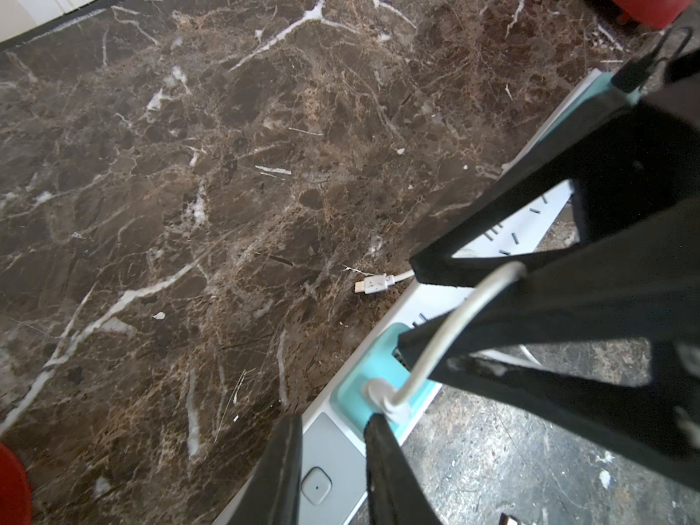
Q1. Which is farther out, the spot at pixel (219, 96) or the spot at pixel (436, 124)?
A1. the spot at pixel (436, 124)

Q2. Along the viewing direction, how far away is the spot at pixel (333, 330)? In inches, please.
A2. ~7.5 inches

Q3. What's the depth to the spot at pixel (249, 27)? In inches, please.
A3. ~9.8 inches

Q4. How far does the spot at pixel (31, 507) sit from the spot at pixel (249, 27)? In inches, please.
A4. ~13.0 inches

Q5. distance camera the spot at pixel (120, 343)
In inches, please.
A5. ~6.4 inches

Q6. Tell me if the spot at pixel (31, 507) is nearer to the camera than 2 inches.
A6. no

